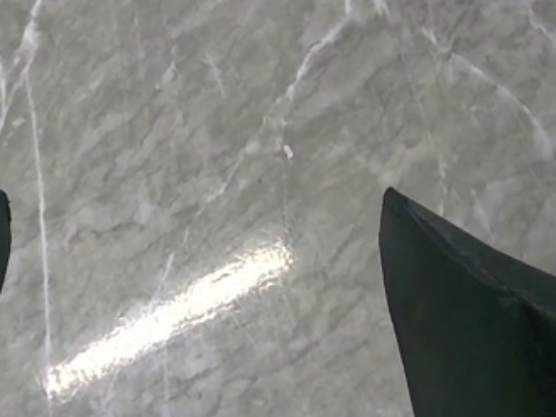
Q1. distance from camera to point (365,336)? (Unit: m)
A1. 0.329 meters

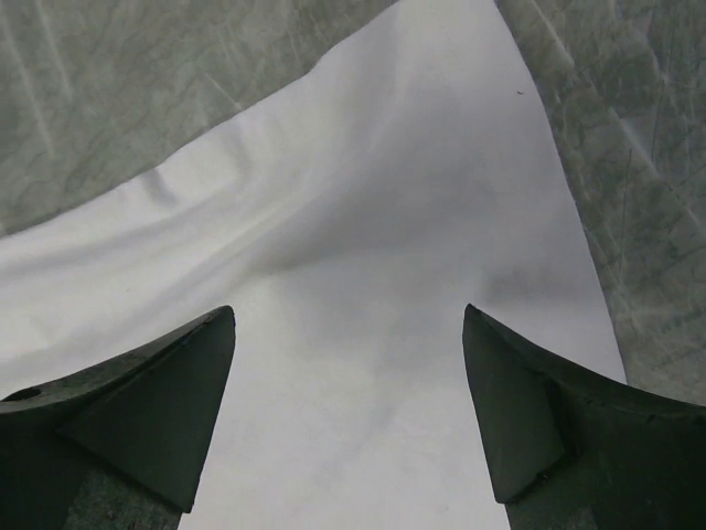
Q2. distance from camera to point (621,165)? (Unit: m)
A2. 0.137 meters

